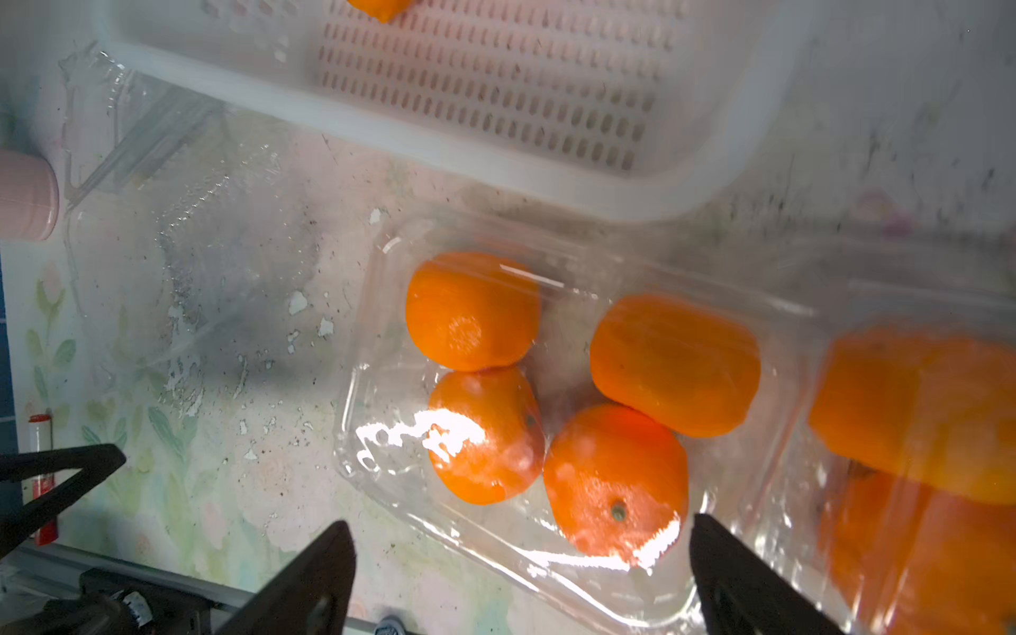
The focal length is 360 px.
How far does the orange at <675, 362> lie from the point of view of this shot?
~16.1 cm.
Is the orange at <675, 362>'s width under 2.3 cm?
No.
Looking at this photo, what's the depth of the white basket at <605, 107>?
~22.3 cm.
